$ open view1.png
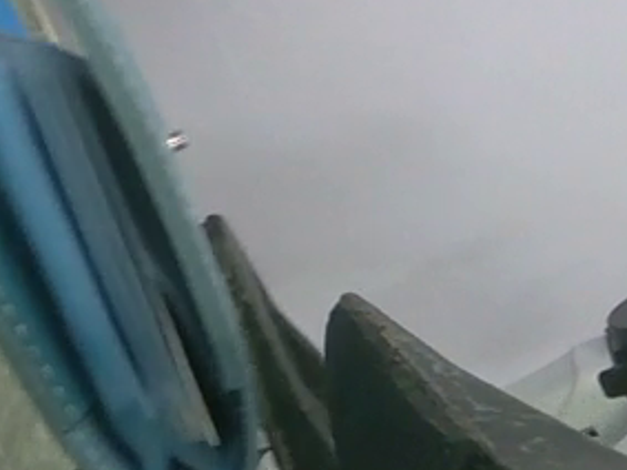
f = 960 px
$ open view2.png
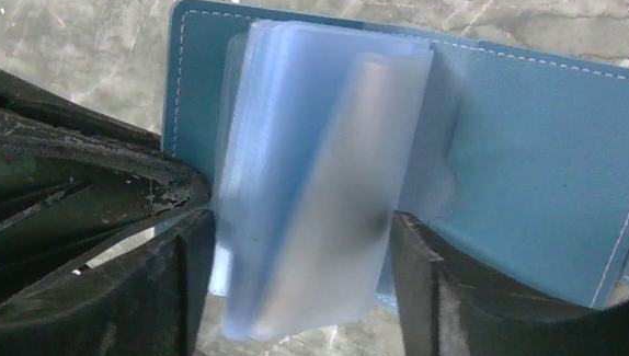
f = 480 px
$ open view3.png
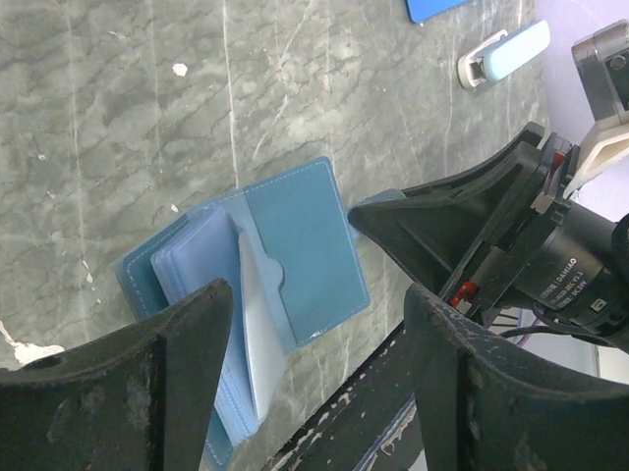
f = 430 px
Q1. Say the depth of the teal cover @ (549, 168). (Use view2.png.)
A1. ~5.9 in

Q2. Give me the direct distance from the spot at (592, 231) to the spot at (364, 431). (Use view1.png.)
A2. ~25.4 in

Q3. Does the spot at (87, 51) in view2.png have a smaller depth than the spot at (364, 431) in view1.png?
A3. no

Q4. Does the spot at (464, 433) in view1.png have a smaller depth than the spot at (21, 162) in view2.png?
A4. yes

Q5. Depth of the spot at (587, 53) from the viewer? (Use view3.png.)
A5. ~6.8 in

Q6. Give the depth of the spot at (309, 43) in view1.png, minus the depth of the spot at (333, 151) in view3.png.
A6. 18.8 in

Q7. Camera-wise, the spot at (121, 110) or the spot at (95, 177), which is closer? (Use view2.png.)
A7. the spot at (95, 177)

